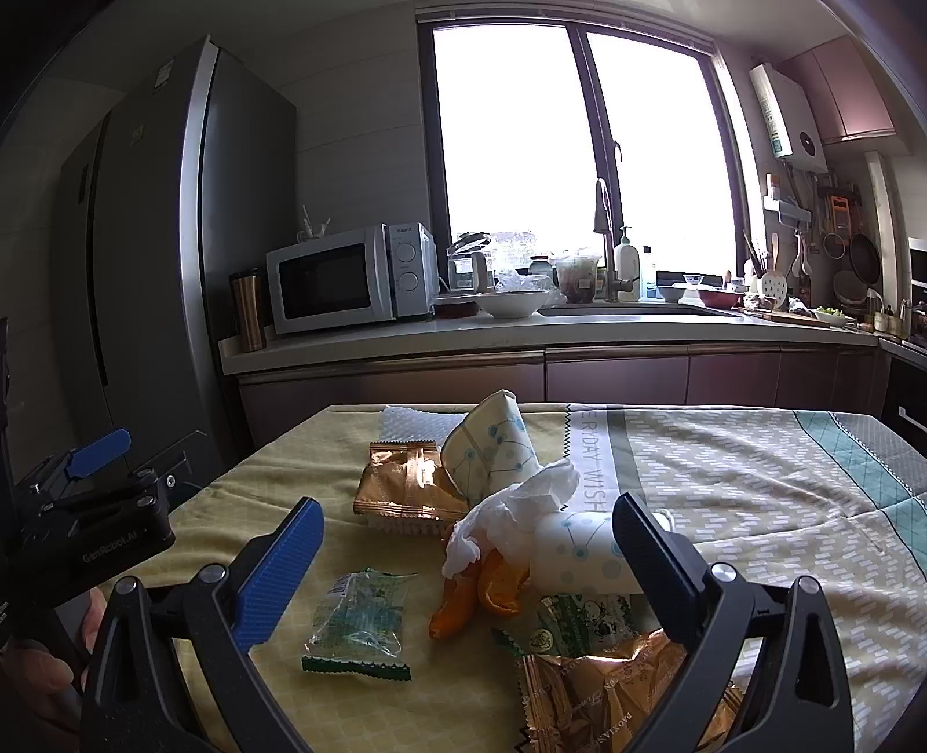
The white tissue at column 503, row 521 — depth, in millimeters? Around 188mm.
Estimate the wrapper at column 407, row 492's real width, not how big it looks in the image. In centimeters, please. Maybe 7.6cm.
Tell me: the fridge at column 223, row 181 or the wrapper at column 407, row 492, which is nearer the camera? The wrapper, by the look of it.
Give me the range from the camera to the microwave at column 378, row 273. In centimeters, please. The microwave at column 378, row 273 sits about 79.5cm away.
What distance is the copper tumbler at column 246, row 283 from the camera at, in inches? Roughly 27.7in.
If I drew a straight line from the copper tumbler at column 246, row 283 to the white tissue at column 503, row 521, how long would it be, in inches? About 32.6in.
